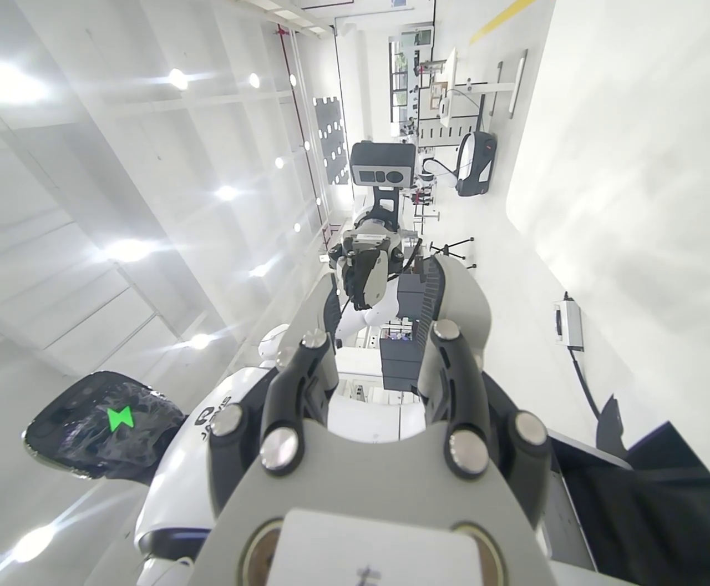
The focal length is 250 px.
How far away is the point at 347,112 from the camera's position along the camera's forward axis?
6647 millimetres

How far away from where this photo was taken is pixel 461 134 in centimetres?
322.3

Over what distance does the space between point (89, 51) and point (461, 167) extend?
4.161m

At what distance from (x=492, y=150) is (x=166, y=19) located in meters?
4.908

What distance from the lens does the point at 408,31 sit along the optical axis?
5.691 metres

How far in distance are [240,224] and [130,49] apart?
2.672 m

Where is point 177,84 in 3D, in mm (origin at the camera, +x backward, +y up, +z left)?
(-3661, 2802, 2940)

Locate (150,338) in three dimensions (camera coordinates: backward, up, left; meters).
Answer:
(-3.479, -0.912, 3.176)

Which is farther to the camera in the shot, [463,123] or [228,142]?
[228,142]

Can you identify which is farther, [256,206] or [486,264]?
[256,206]

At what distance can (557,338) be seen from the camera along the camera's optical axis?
1.418 meters

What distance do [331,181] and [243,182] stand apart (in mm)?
3237

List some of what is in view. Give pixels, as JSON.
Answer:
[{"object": "zip tie", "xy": [348, 302]}]

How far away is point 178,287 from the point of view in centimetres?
402.3

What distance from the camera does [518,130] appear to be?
215.3 cm

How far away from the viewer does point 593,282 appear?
0.341 m

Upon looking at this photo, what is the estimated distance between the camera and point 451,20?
445.4cm

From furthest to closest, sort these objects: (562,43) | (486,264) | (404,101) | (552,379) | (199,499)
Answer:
1. (404,101)
2. (486,264)
3. (552,379)
4. (562,43)
5. (199,499)
